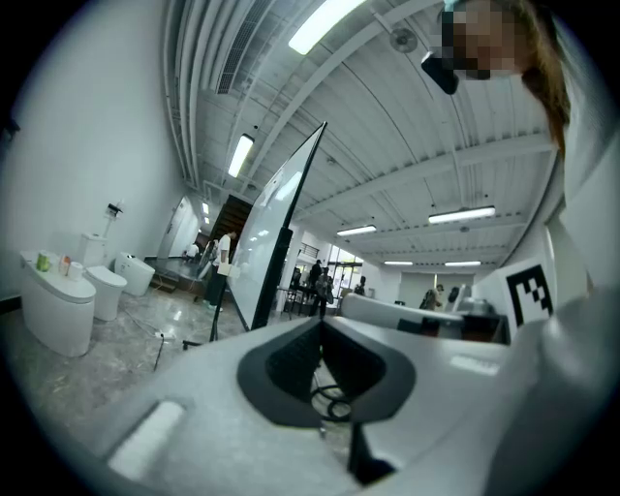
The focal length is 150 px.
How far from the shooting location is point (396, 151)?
1527 millimetres

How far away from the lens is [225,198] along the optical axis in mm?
3850

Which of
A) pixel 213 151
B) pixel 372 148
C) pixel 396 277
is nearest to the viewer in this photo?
pixel 372 148

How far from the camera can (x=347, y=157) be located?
1.864 m

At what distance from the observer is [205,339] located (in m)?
1.305

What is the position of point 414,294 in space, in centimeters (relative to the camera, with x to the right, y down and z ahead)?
(364.0, 177.5, 463.3)

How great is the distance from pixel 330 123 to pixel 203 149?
2457 millimetres

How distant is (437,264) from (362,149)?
476.1 cm

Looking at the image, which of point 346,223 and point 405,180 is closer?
point 405,180

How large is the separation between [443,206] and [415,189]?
750mm

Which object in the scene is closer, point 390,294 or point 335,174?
point 335,174

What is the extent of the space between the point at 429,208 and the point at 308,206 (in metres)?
2.664

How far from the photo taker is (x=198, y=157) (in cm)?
230.0

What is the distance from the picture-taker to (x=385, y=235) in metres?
3.739

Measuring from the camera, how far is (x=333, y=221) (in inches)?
154.80

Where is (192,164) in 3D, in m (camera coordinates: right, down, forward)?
(-2.541, -1.695, 2.258)

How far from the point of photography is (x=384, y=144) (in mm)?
1501

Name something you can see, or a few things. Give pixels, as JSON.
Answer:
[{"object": "board", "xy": [265, 232]}]
